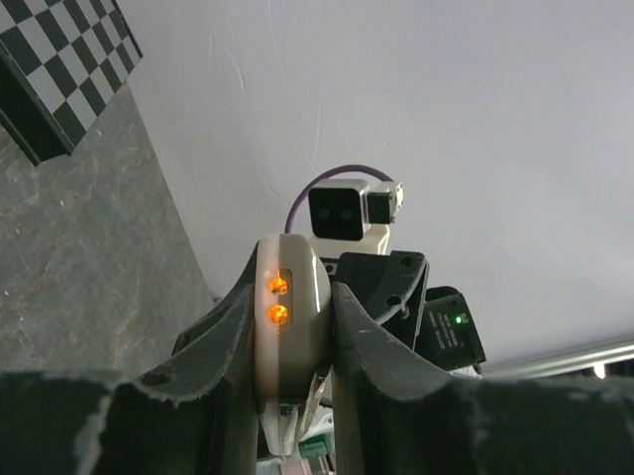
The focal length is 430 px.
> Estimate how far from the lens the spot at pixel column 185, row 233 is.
72.1 centimetres
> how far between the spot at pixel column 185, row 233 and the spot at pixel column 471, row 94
52.2 centimetres
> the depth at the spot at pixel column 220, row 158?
72.1 centimetres
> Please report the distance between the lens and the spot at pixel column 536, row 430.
3.2 centimetres
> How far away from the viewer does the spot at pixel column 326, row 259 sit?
30.4 centimetres
